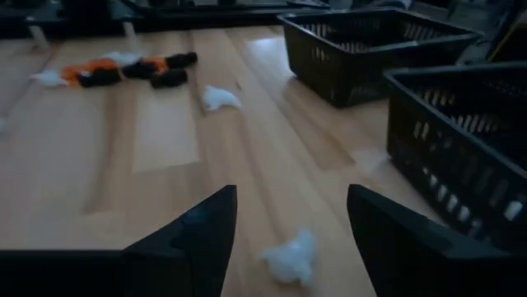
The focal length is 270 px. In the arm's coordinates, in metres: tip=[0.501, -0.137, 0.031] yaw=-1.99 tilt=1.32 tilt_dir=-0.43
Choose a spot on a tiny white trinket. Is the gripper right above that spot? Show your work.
Tiny white trinket: at (290, 257)
Where the gripper would land: (285, 242)
Offset right in the image ≈ 0.002 m
Offset up in the image ≈ -0.008 m
Image right, in the arm's axes = (cos(yaw), sin(yaw)) = (cos(-1.99), sin(-1.99)) = (-0.407, -0.913)
Image up, in the arm's axes = (-sin(yaw), cos(yaw)) = (0.913, -0.407)
Move = offset right · image right + offset up · image up = 0.002 · (-0.407, -0.913) + (-0.008) · (0.913, -0.407) = (-0.008, 0.001) m
Target = tip + move = (0.501, -0.137) + (-0.008, 0.001) = (0.493, -0.136) m
Length of the move = √((-0.008)² + 0.001²) = 0.008 m
Lined up (within 0.02 m)? 0.008 < 0.02, so yes
